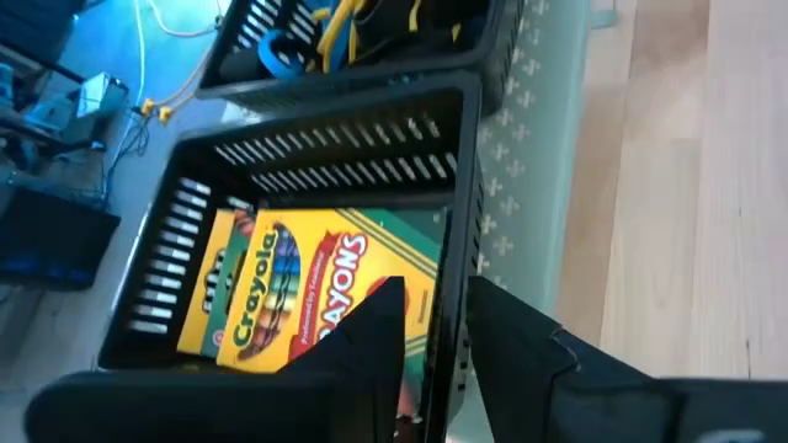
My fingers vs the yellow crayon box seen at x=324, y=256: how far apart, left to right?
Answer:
left: 0.040 m
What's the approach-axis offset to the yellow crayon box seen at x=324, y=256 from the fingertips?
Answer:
0.052 m
